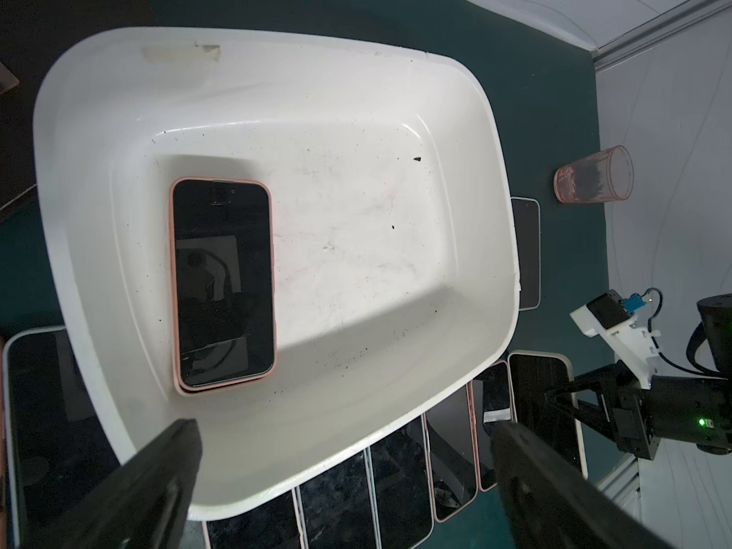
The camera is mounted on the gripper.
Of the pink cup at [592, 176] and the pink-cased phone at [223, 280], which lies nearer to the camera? The pink-cased phone.
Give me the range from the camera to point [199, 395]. 23.7 cm.
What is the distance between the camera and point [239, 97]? 22.7 cm.
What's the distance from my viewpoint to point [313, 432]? 25.3 cm.
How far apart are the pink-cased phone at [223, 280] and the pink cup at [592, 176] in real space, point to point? 51.0 cm.
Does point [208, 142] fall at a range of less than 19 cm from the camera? No.
